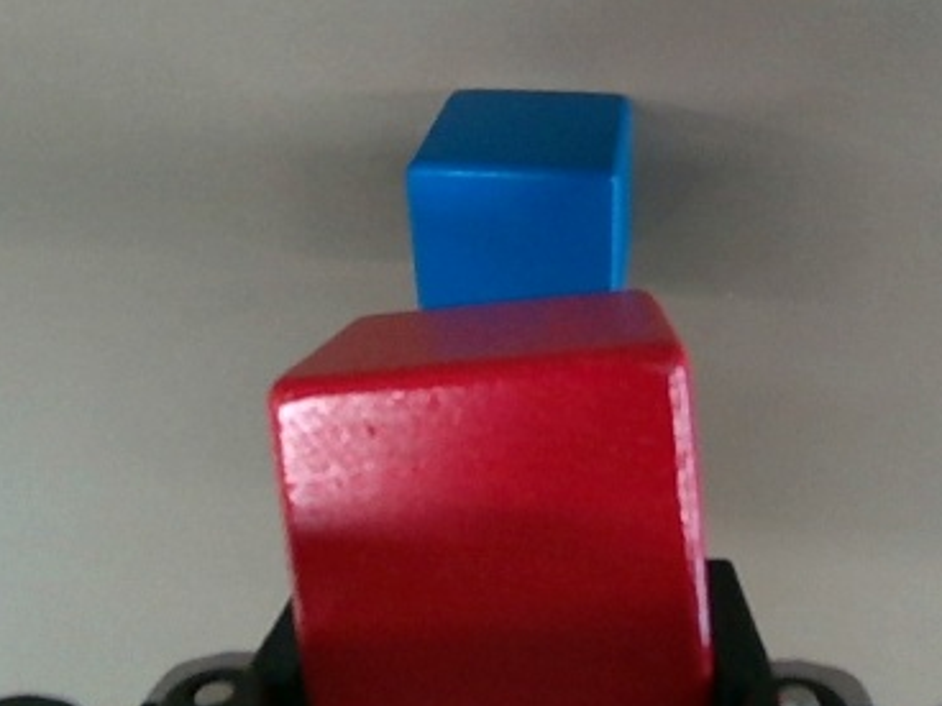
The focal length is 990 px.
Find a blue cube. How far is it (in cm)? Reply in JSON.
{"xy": [523, 200], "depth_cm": 22.6}
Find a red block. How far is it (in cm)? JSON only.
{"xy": [490, 528], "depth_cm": 12.0}
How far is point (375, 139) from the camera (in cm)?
27.4
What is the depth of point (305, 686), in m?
0.12
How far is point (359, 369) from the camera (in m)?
0.12
